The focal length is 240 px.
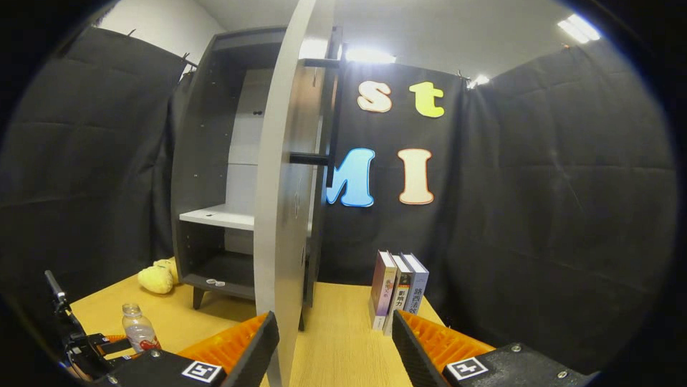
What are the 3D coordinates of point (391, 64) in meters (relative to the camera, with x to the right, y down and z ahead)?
(0.280, -0.842, 1.105)

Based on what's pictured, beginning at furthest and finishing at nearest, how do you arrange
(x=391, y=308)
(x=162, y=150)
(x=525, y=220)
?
1. (x=162, y=150)
2. (x=525, y=220)
3. (x=391, y=308)

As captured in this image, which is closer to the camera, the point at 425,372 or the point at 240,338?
the point at 425,372

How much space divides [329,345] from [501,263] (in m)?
0.69

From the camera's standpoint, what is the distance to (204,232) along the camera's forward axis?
1.924ft

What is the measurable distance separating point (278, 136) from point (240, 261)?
2.166ft

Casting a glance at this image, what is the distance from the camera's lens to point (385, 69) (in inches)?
43.28

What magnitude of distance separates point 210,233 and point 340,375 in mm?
583

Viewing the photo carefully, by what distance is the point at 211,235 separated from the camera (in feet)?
2.04

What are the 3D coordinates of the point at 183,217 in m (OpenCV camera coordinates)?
(-0.390, 0.058, 0.457)

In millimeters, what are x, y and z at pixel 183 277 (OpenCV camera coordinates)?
(-445, 256, 482)

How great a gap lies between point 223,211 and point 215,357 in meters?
0.55

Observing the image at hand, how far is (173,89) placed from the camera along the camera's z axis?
0.88 m

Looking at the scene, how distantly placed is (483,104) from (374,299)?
1113 millimetres

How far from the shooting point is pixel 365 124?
1.04 meters

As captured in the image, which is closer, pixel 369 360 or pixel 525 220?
pixel 369 360

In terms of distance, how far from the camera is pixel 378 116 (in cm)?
105.1

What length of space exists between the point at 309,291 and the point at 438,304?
799 mm

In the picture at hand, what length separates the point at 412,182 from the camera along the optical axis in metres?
1.00

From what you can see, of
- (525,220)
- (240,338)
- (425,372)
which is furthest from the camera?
(525,220)

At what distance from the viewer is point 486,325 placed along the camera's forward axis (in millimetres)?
615

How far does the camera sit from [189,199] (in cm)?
49.5

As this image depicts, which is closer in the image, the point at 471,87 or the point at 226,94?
the point at 226,94
